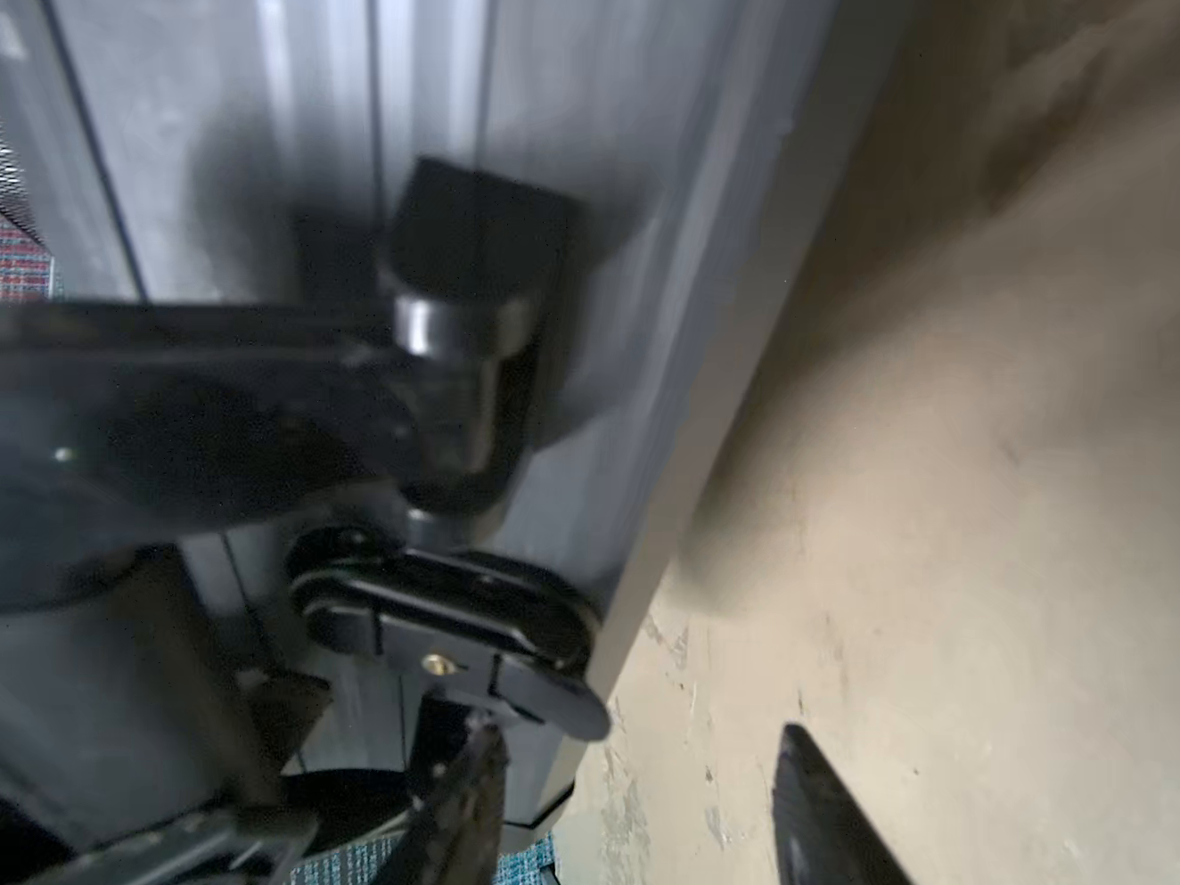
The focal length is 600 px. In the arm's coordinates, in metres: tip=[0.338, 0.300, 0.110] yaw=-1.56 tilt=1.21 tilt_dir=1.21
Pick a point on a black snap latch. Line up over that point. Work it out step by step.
Black snap latch: at (439, 625)
Spot straight below the gripper: (1054, 636)
Gap right in the image ≈ -0.022 m
Gap up in the image ≈ 0.014 m
Image right, in the arm's axes = (cos(yaw), sin(yaw)) = (cos(-1.56), sin(-1.56)) = (0.011, -1.000)
Image up, in the arm's axes = (-sin(yaw), cos(yaw)) = (1.000, 0.011)
Move = gap right × image right + gap up × image up = -0.022 × (0.011, -1.000) + 0.014 × (1.000, 0.011) = (0.014, 0.022) m
Goal = tip + move = (0.338, 0.300) + (0.014, 0.022) = (0.352, 0.322) m
Distance to move = √(0.014² + 0.022²) = 0.026 m
Lined up already (within 0.02 m)? 0.026 ≥ 0.02, so no
